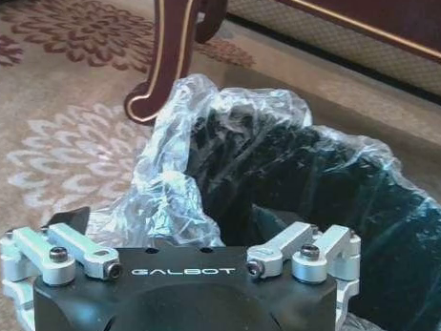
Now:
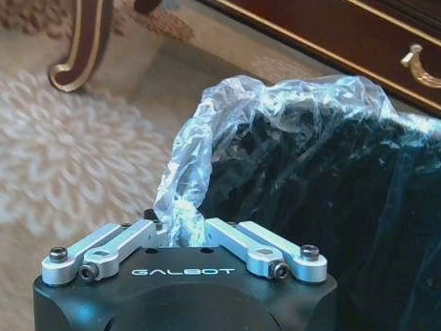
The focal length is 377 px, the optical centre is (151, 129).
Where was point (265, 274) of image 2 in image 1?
moved
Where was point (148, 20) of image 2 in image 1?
[206, 48]
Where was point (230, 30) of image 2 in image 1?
[287, 55]
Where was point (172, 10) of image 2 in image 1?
[226, 38]
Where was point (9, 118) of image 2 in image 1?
[91, 154]
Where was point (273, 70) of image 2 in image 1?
[343, 93]
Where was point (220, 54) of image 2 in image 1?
[285, 80]
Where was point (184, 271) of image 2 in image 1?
moved
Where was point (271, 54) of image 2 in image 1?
[335, 78]
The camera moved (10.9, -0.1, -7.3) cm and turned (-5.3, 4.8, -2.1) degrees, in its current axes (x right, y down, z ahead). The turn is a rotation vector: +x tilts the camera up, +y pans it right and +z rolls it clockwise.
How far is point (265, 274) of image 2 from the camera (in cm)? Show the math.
In image 1: it moved, so can't triangulate
Estimated depth ≈ 13.9 cm
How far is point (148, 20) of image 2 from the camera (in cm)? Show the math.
In image 1: (206, 48)
Lens distortion: small
Without the rotation = (206, 48) rotated by (5.3, -4.8, 2.1) degrees = (179, 13)
Parallax in x = 179 − 148 = 31 px
Pixels from centre = 179 − 151 = 28 px
Depth = (focal length × move right − pixels from centre × move ahead) ÷ parallax = (377 × 10.9 − 28 × (-7.3)) ÷ 31 = (4109.3 − (-204.4)) ÷ 31 = 4313.7 ÷ 31 = 139.2 cm
